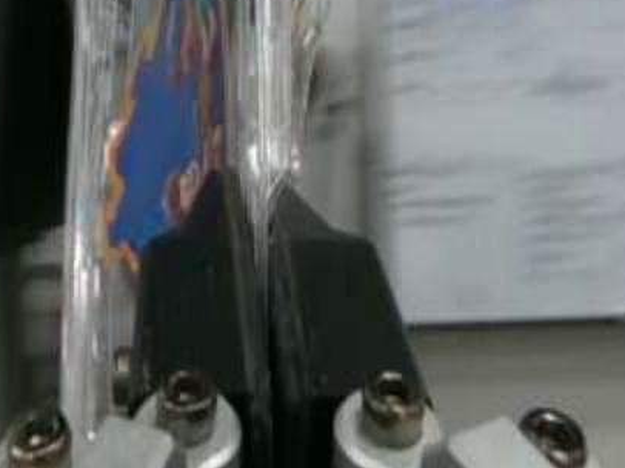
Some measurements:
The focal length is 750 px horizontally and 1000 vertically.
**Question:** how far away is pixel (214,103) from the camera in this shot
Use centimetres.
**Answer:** 15.4 cm

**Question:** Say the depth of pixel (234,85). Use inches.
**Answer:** 5.8 in

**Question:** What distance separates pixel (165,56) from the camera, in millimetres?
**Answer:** 165 mm

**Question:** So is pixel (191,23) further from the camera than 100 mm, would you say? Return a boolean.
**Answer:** true

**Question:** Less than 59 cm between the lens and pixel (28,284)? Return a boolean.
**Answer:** false

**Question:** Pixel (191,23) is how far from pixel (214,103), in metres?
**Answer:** 0.016 m

